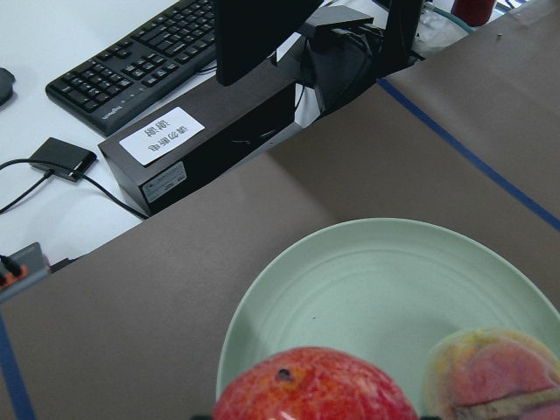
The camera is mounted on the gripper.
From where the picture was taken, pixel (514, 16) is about 51 centimeters away.
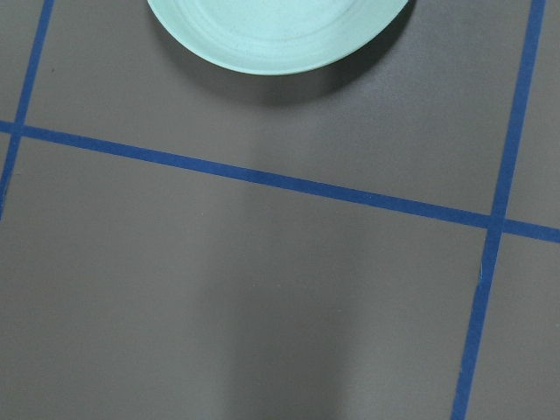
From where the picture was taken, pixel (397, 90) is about 31 centimeters away.
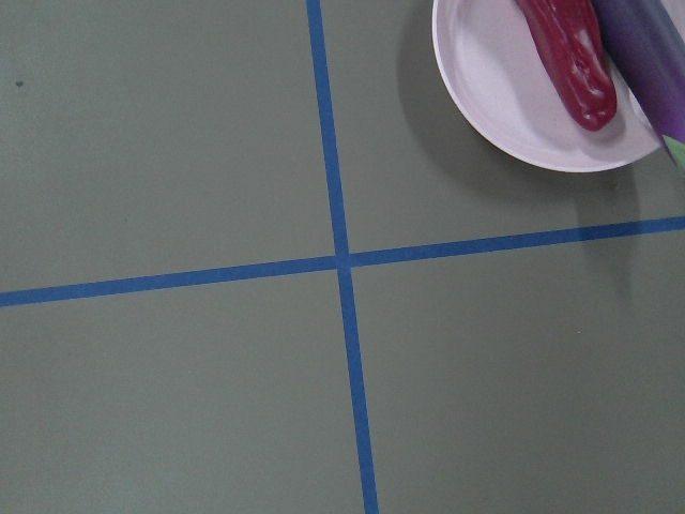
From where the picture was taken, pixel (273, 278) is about 36 centimeters away.
